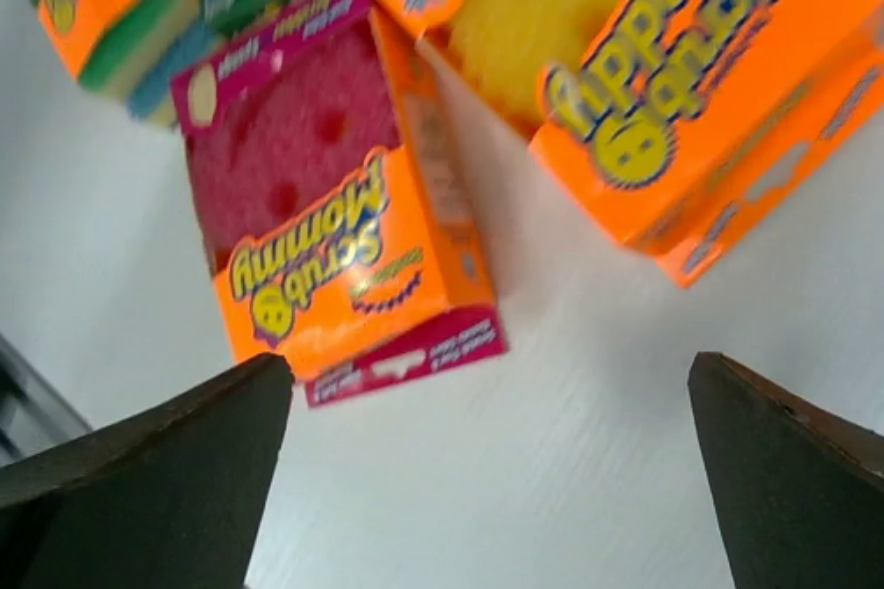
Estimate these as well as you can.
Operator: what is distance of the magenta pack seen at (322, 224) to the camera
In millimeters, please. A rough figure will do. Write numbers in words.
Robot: Two hundred fifty-seven millimetres
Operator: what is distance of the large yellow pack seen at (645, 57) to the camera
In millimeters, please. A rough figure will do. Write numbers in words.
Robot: Two hundred ten millimetres
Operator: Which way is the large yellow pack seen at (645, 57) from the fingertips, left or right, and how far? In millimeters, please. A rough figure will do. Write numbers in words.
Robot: Forty-seven millimetres right
